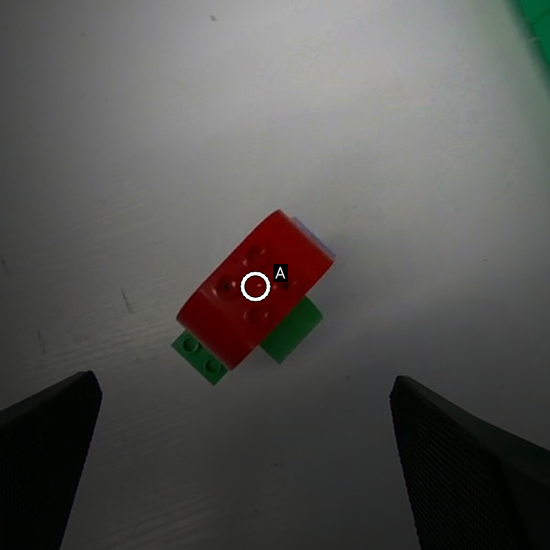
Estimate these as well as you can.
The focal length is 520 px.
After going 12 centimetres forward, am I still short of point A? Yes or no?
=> no
